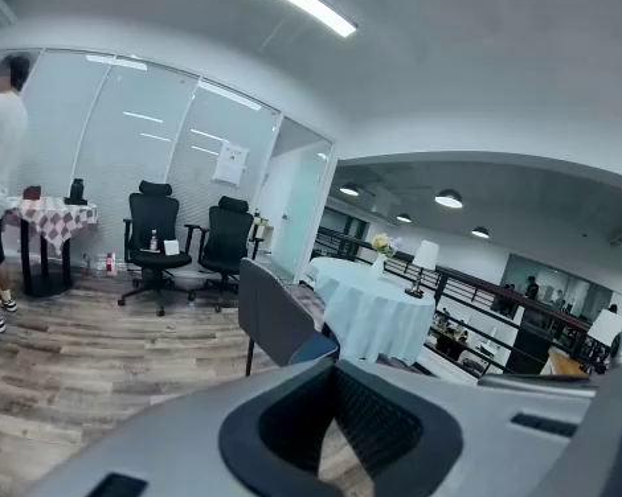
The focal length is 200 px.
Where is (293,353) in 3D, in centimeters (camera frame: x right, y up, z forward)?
(-7.6, -40.8, 71.9)

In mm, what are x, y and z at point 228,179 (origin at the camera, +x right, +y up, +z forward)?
(-994, 836, 2305)

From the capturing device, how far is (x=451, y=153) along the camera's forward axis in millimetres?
1701

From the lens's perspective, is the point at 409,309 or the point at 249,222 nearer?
the point at 409,309

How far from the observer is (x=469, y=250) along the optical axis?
5050 millimetres

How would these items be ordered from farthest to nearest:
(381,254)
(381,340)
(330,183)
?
(330,183) > (381,254) > (381,340)

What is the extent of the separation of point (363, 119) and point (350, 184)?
2449 mm

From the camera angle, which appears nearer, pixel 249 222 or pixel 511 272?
pixel 249 222

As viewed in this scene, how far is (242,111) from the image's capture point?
2205mm

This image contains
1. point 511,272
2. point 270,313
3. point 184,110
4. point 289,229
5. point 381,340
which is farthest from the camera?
point 511,272

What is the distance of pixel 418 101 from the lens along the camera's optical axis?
2047 mm

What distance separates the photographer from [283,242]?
143.33 inches

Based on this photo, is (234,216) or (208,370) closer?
(208,370)

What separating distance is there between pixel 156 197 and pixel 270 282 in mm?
1901

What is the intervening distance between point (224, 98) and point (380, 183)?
519.7 centimetres

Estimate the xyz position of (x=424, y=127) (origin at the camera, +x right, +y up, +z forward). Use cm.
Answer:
(128.4, 145.9, 195.9)

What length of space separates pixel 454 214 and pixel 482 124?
15.299ft

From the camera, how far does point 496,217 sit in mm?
4282

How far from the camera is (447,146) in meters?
1.71

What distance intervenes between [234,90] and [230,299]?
8.109ft

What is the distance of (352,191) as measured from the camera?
520.4 cm

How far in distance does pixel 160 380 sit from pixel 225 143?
7.793 feet

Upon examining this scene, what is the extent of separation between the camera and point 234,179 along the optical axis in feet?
7.71
